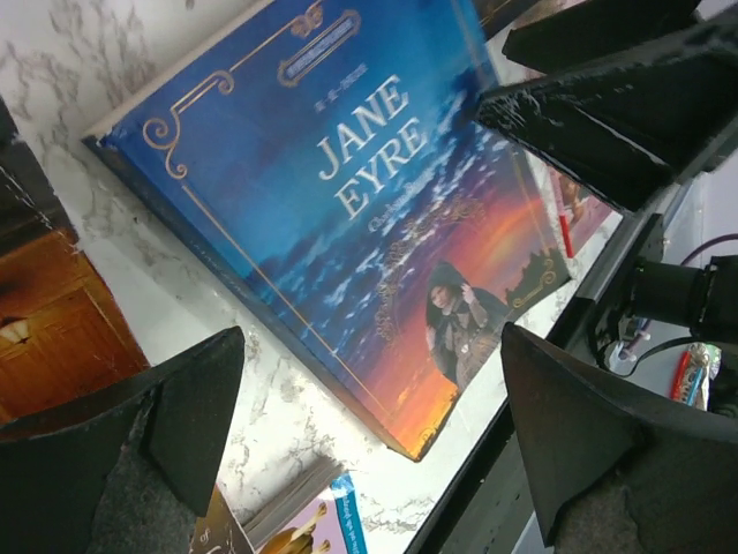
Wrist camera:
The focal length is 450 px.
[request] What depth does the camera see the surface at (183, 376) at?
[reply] Around 10.2 centimeters
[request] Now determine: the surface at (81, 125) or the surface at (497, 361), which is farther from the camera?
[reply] The surface at (497, 361)
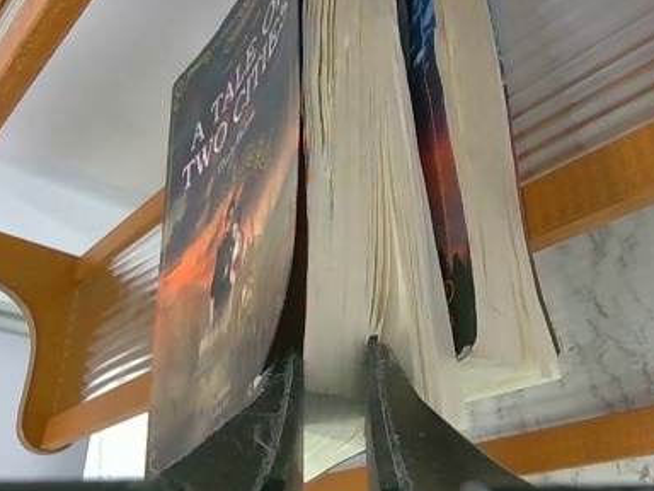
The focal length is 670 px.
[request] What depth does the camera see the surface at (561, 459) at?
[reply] Around 31.3 centimeters
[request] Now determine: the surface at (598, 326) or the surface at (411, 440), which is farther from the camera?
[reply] The surface at (598, 326)
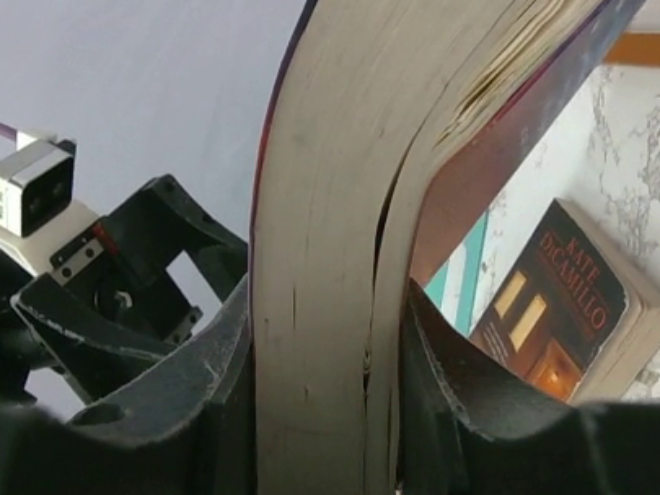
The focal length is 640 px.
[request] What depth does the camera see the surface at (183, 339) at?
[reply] Around 41.9 centimeters
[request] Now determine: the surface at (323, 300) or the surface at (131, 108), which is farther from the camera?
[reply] The surface at (131, 108)
